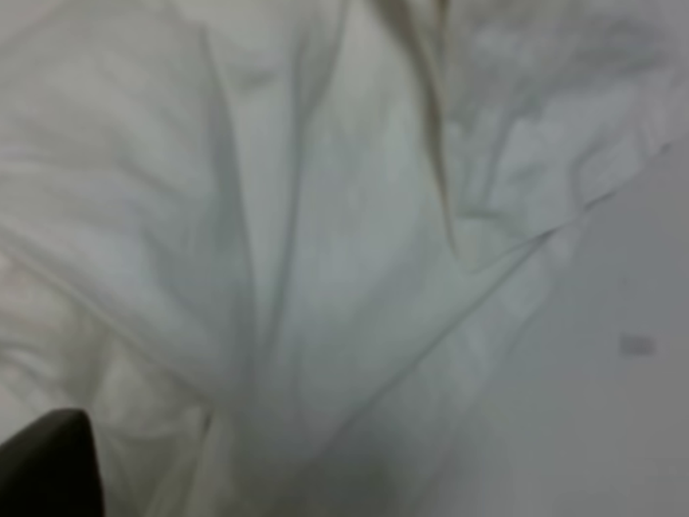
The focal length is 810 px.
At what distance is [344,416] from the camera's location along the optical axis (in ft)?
1.00

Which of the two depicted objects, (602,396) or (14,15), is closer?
(14,15)

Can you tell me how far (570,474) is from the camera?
1.215ft

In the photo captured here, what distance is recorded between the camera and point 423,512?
0.32m

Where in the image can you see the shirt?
(317, 204)

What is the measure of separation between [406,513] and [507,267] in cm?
12.3

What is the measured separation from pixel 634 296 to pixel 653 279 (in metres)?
0.02

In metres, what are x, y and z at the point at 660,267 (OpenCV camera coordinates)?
(0.171, 0.005, 0.440)

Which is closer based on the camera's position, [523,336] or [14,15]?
[14,15]

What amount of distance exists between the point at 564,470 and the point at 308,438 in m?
0.14

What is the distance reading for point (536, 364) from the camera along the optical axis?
371 mm

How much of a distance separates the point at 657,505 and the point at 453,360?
14.8cm

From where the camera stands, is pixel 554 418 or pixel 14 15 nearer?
pixel 14 15

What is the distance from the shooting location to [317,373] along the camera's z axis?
0.983ft

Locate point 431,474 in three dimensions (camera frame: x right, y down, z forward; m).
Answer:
(0.035, 0.086, 0.325)

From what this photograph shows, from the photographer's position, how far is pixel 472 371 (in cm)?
34.8

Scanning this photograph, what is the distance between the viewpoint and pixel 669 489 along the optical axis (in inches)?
16.21

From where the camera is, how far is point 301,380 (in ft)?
0.97
